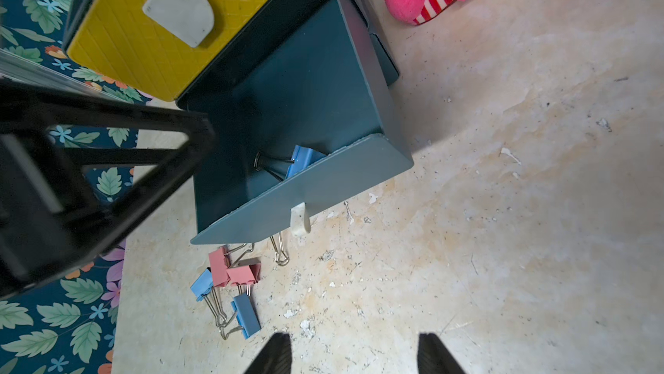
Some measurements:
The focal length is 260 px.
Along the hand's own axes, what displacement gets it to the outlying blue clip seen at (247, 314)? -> 5.3 in to the left, 7.5 in down, 7.0 in forward
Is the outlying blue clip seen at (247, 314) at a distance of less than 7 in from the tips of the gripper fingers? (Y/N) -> N
